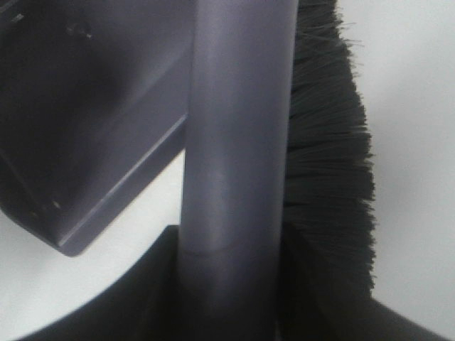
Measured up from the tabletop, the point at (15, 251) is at 0 centimetres.
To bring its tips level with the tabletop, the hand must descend 4 centimetres.
